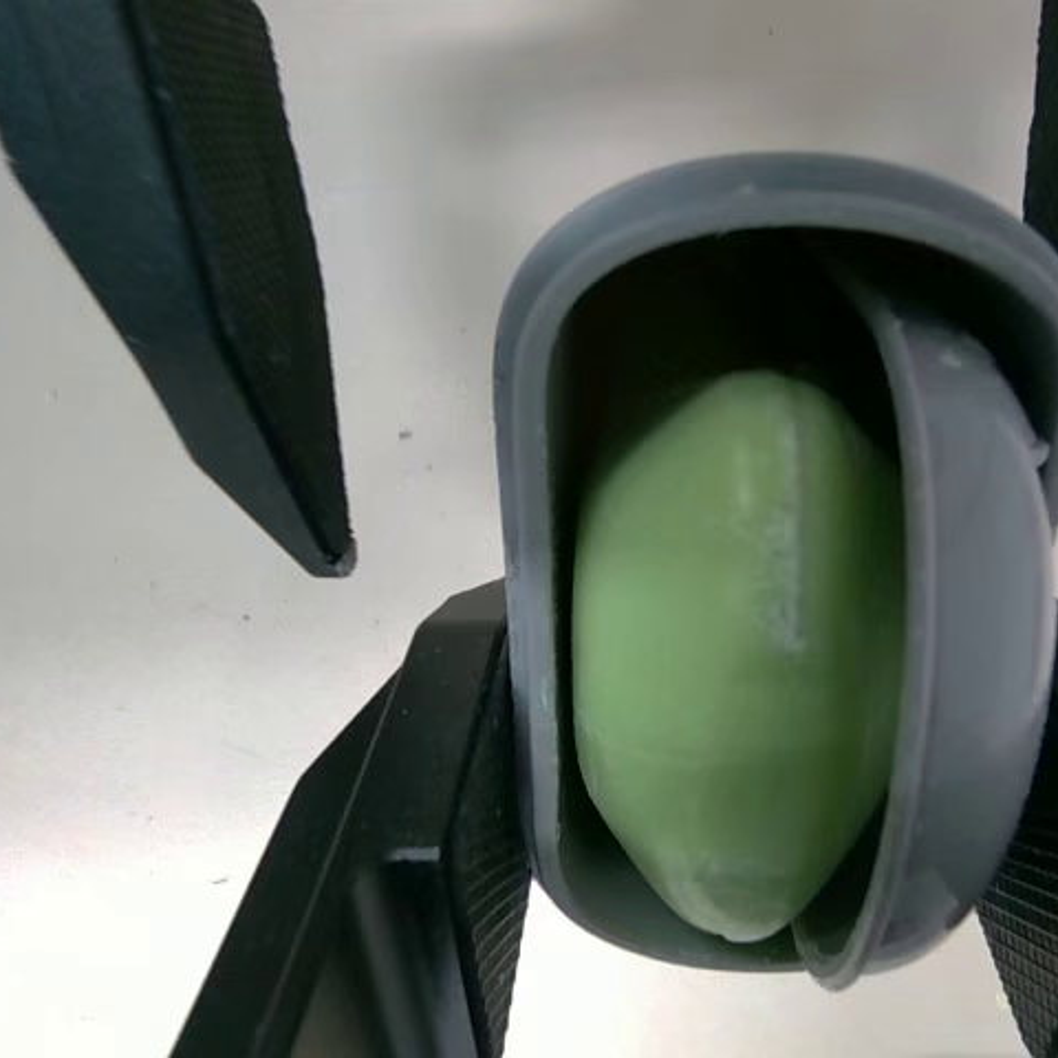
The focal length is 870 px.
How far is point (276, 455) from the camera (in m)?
0.069
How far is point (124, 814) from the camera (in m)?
0.142
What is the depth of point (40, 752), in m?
0.141
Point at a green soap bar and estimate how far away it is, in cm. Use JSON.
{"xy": [739, 552], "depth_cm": 5.5}
